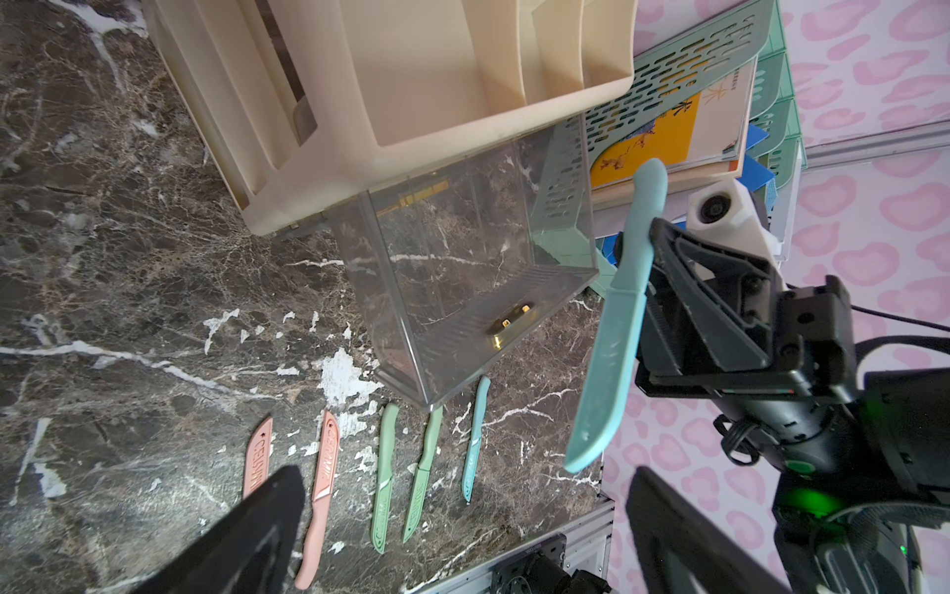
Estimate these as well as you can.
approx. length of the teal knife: 15.5 cm
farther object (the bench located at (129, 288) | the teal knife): The bench
